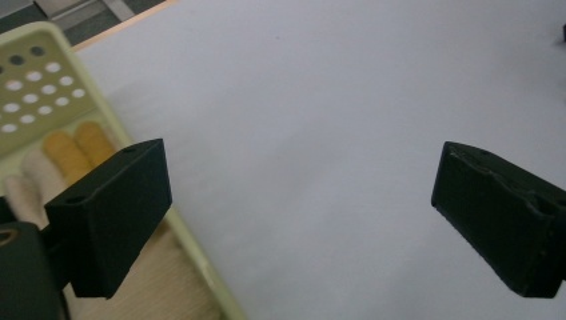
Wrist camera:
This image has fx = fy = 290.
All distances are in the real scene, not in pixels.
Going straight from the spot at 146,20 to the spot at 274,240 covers 28.9 cm.
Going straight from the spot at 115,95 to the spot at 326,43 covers 22.3 cm.
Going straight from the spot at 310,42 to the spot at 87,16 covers 117.9 cm.
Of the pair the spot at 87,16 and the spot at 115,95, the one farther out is the spot at 87,16.
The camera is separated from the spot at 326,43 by 31.6 cm.
